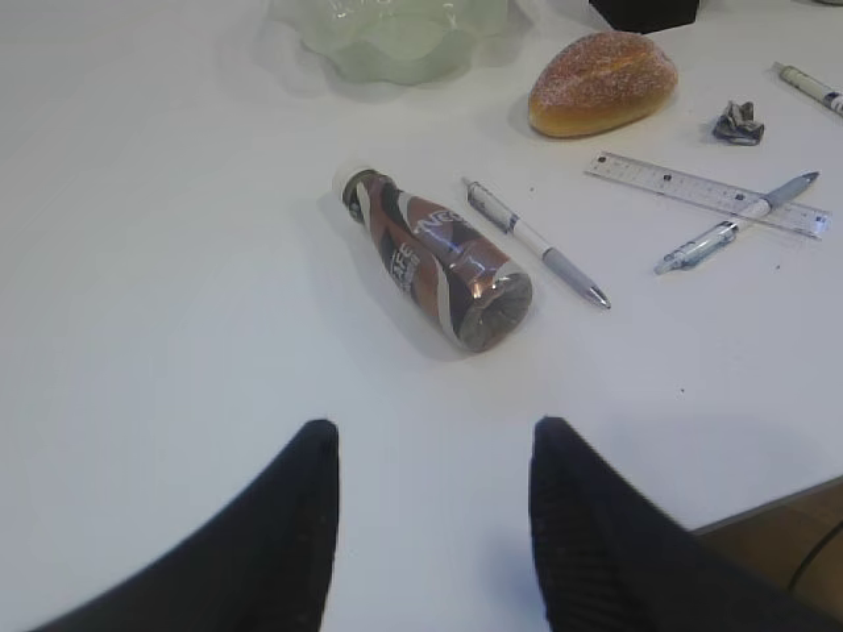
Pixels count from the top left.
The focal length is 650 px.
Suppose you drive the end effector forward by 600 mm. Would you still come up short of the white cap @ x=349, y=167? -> no
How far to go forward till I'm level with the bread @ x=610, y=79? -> ~0.389 m
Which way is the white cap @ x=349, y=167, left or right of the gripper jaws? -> left
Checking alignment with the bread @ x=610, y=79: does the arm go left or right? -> right
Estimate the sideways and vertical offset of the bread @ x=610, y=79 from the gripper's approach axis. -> right 0.129 m and up 0.049 m
